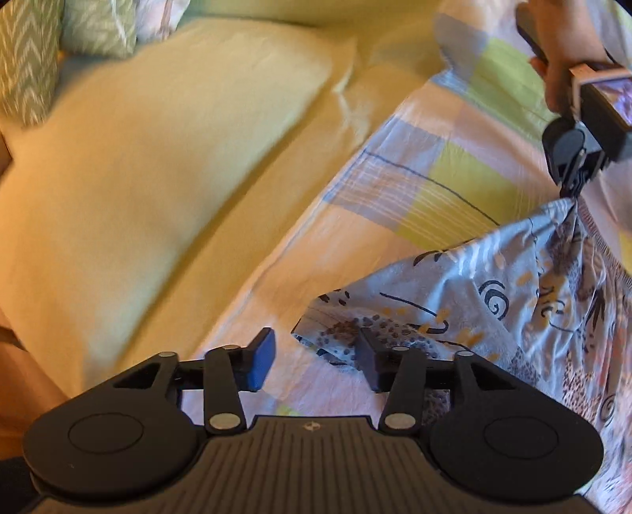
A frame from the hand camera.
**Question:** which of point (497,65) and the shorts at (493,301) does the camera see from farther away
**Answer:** point (497,65)

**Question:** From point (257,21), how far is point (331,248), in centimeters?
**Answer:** 37.0

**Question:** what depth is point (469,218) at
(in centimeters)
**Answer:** 18.9

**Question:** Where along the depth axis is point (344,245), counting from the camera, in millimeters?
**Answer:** 172

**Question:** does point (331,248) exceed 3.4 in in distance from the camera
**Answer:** yes

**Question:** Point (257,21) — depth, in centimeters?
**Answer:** 30.0

